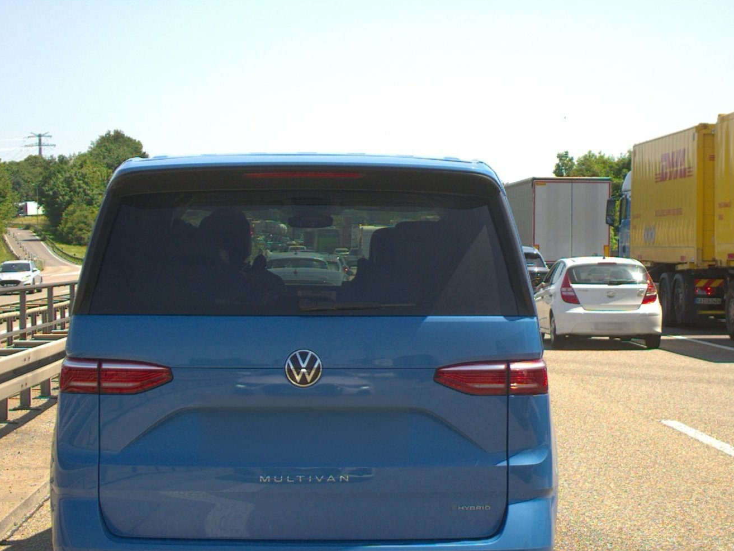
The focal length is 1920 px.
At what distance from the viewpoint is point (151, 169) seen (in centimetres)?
720

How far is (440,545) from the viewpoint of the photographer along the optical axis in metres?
6.71

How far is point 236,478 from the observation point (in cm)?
669

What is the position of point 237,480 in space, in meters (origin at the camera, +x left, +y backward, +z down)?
(0.45, -6.69, 0.71)

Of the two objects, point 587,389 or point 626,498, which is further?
point 587,389

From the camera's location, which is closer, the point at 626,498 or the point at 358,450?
the point at 358,450

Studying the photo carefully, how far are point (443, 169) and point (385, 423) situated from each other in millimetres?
1142

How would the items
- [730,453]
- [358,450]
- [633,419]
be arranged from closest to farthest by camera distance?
[358,450] → [730,453] → [633,419]

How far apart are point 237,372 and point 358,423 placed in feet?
1.51

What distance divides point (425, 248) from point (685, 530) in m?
4.31

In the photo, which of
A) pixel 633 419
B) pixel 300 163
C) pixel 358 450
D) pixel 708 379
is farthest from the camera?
pixel 708 379

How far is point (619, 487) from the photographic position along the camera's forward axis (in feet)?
41.1

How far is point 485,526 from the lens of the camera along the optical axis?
22.1ft

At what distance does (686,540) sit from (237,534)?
4.12 meters

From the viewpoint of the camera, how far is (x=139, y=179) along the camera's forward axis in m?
6.74

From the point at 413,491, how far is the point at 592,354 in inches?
878

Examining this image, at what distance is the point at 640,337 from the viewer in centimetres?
3102

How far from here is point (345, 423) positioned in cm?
673

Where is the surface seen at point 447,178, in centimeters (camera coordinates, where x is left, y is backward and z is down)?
(-28, -670, -34)

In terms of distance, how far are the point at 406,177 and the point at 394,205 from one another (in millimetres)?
185

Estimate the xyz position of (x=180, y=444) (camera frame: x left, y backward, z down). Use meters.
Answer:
(0.65, -6.73, 0.59)

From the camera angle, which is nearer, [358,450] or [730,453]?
[358,450]

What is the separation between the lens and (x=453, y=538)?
672cm
